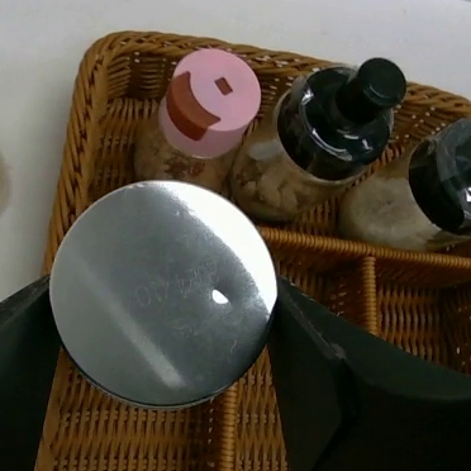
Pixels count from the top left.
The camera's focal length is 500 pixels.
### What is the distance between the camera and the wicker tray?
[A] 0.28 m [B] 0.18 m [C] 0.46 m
A

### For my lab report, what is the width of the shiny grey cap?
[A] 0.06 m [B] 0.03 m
A

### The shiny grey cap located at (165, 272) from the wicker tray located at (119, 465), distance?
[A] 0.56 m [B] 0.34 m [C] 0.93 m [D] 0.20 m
D

